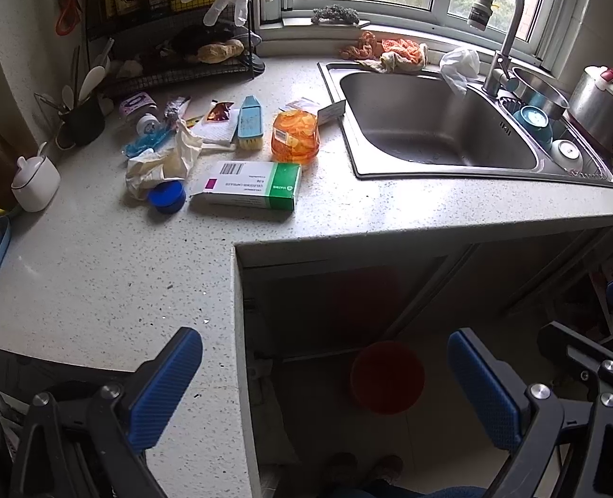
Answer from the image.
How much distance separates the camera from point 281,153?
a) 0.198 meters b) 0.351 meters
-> b) 0.351 meters
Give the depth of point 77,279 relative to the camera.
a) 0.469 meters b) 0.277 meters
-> b) 0.277 meters
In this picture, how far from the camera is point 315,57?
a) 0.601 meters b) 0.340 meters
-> a) 0.601 meters
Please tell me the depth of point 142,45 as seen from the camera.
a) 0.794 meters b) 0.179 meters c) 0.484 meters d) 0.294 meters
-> c) 0.484 meters
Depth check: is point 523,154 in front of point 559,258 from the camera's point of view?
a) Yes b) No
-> a) Yes
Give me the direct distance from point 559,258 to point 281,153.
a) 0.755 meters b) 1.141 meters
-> a) 0.755 meters
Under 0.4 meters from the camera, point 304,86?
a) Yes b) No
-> b) No
